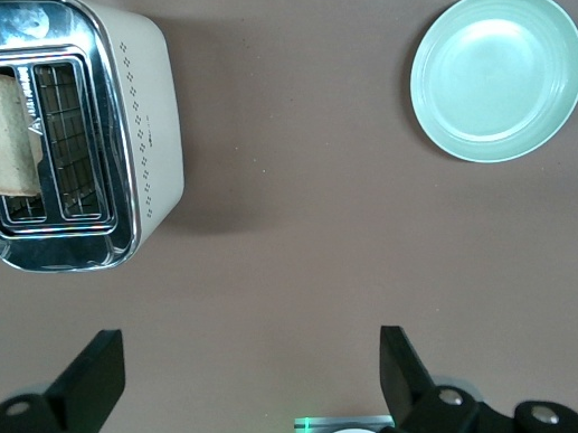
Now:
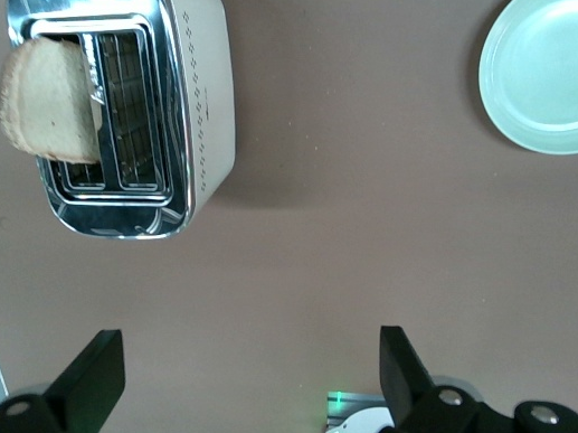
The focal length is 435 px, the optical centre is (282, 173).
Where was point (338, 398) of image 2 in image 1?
[305, 425]
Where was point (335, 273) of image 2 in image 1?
[292, 295]
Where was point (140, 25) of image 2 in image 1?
[75, 55]
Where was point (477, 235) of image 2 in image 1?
[425, 246]
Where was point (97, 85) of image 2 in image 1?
[35, 117]
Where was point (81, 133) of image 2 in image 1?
[19, 166]
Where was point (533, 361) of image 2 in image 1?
[490, 366]
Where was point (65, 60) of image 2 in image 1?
[0, 93]
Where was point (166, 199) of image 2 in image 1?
[110, 227]
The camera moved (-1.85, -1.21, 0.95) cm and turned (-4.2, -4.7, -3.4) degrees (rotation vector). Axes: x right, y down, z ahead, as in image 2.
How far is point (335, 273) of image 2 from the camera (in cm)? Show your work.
Same point in image 1: (292, 295)
Lens distortion: small
Without the rotation = (292, 295) rotated by (4.2, 4.7, 3.4) degrees = (321, 263)
Parallax in x = 321 - 335 = -14 px
Pixels from centre = 321 - 282 = 39 px
Depth = (focal length · move right - pixels from centre · move ahead) / parallax = (435 · (-1.85) - 39 · 0.95) / (-14) = (-804.75 - 37.05) / (-14) = -841.8 / (-14) = 60.1 cm
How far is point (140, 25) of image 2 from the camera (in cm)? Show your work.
Same point in image 1: (75, 55)
Lens distortion: small
Without the rotation = (75, 55) rotated by (4.2, 4.7, 3.4) degrees = (121, 14)
Parallax in x = 121 - 140 = -19 px
Pixels from centre = 121 - 282 = -161 px
Depth = (focal length · move right - pixels from centre · move ahead) / parallax = (435 · (-1.85) - (-161) · 0.95) / (-19) = (-804.75 - (-152.95)) / (-19) = -651.8 / (-19) = 34.3 cm
